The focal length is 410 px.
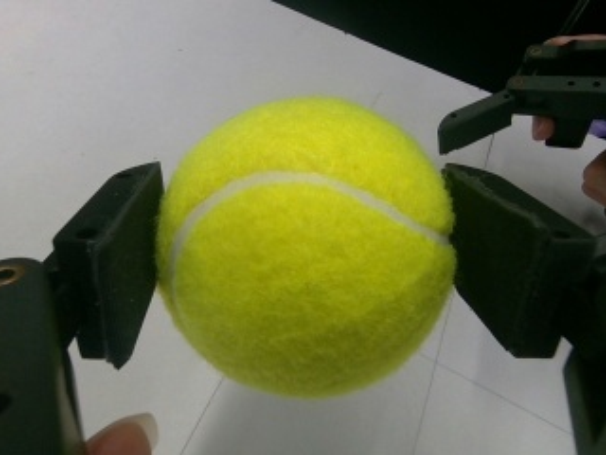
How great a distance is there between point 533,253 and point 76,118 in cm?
26.3

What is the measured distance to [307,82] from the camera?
32.3cm

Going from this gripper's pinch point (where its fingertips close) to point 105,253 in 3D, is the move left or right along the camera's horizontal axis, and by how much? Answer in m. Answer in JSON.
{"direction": "left", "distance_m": 0.034}

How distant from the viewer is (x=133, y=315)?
0.087m

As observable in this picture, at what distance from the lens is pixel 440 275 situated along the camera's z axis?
9.2 cm

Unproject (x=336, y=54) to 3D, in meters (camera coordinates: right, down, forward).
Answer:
(0.028, -0.148, 0.354)

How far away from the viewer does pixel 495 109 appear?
0.226 meters

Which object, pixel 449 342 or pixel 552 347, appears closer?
pixel 552 347

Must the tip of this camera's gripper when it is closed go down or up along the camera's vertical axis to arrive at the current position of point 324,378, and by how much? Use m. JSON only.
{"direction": "down", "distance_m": 0.037}

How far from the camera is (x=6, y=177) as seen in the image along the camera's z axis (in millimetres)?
217

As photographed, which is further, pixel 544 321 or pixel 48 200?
pixel 48 200

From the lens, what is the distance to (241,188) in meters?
0.083

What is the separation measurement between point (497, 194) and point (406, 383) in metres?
0.145

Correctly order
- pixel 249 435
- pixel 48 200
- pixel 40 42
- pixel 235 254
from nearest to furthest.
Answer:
pixel 235 254 → pixel 249 435 → pixel 48 200 → pixel 40 42

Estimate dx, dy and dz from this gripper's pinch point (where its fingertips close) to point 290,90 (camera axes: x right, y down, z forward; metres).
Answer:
(-0.007, -0.100, 0.206)

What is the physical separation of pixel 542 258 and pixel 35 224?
0.225 m

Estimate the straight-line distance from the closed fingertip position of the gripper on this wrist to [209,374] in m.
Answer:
0.116

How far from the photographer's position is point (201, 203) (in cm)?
8.6

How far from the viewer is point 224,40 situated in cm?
32.9

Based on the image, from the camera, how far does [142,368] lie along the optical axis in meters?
0.182

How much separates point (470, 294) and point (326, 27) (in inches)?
13.38

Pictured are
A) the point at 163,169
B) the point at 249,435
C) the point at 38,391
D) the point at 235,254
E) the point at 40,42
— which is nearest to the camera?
the point at 38,391

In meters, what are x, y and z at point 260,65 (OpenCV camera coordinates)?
(-0.034, -0.128, 0.322)

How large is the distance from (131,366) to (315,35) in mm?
309

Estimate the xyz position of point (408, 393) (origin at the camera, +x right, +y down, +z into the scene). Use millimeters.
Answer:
(52, 82, 207)

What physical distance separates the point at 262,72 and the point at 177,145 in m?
0.102

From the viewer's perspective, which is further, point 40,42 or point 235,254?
point 40,42
